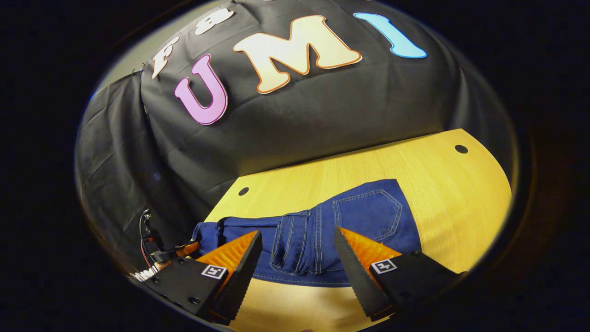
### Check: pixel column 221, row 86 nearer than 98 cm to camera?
Yes

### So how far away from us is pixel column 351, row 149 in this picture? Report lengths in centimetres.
51.4 cm

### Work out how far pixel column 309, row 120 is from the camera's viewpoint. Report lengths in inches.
18.4 in

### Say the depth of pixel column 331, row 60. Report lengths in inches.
12.9 in

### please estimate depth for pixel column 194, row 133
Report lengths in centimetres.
56.2 cm

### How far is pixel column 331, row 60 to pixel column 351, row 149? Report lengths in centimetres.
36.5 cm

